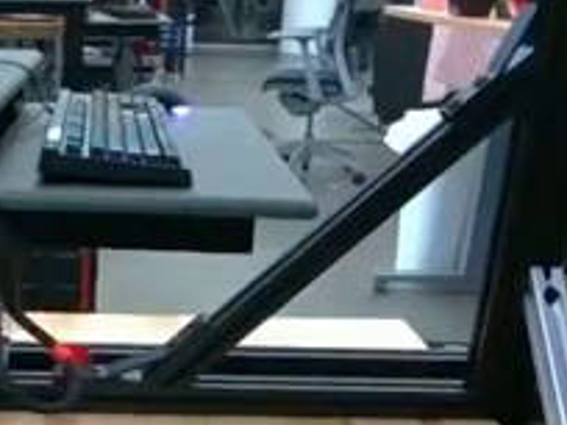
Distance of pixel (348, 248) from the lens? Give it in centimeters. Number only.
58.0
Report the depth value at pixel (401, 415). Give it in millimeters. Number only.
623
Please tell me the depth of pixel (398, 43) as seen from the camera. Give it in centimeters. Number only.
467.8
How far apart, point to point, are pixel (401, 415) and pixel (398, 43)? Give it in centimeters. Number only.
418.1
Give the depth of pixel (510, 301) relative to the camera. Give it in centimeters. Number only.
61.5
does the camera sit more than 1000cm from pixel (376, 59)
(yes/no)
No.
